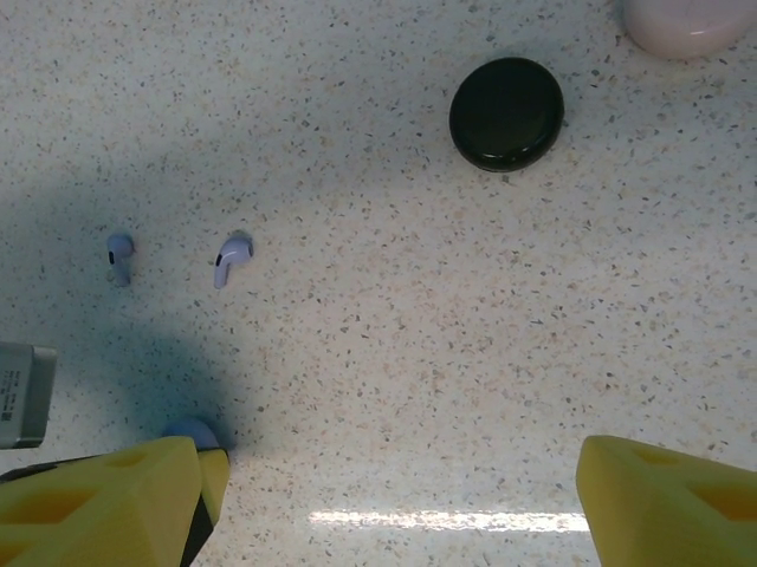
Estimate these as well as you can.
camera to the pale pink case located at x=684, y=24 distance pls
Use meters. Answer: 0.175 m
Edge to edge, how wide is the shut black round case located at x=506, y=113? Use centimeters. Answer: 4.9 cm
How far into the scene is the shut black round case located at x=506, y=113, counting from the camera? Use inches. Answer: 7.8 in
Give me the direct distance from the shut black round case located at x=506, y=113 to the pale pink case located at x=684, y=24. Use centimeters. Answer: 7.1 cm
